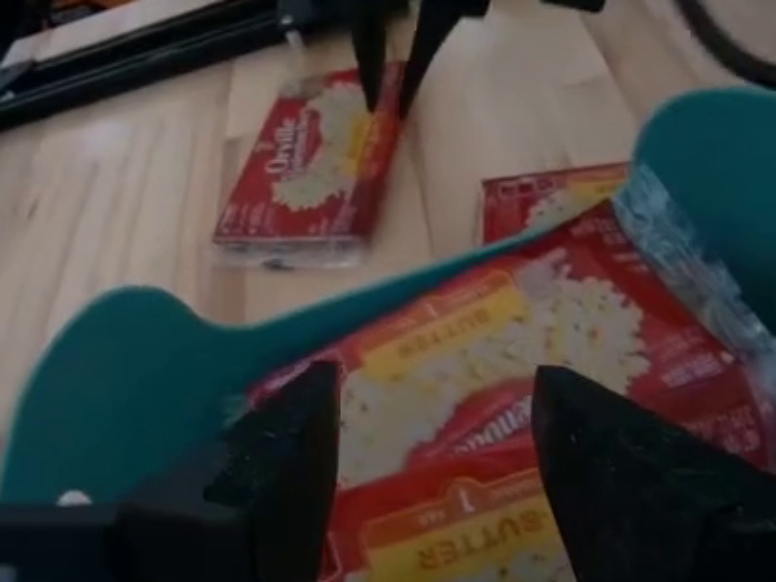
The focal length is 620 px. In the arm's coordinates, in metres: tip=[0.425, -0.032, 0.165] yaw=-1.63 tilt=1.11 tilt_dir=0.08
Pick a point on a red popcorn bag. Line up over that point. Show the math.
Red popcorn bag: at (299, 215)
Spot straight below the gripper: (505, 547)
Gap right in the picture ≈ -0.105 m
Gap up in the picture ≈ 0.226 m
Picture right, in the arm's axes = (cos(yaw), sin(yaw)) = (cos(-1.63), sin(-1.63)) = (-0.059, -0.998)
Picture up, in the arm's axes = (-sin(yaw), cos(yaw)) = (0.998, -0.059)
Move = gap right × picture right + gap up × picture up = -0.105 × (-0.059, -0.998) + 0.226 × (0.998, -0.059) = (0.232, 0.091) m
Target = tip + move = (0.425, -0.032) + (0.232, 0.091) = (0.657, 0.059) m
Distance to move = √(0.232² + 0.091²) = 0.249 m
Lined up before moving (within 0.02 m)? 0.249 ≥ 0.02, so no
